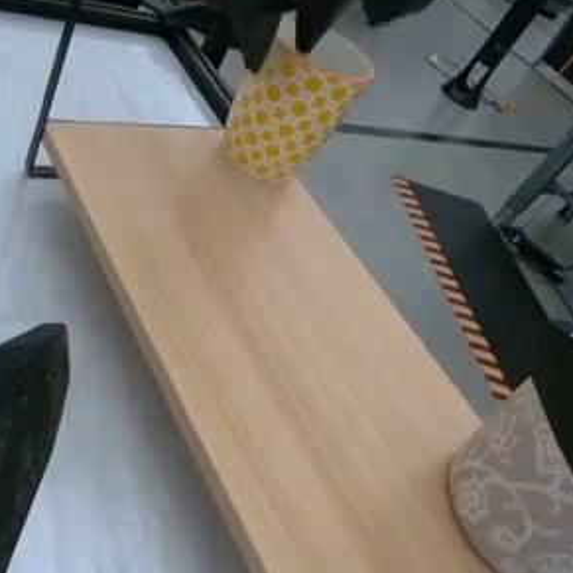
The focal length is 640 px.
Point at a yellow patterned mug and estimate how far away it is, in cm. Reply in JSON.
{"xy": [296, 97], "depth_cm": 43.6}
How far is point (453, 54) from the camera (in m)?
4.268
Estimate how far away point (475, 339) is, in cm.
204.0
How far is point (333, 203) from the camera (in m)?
2.282
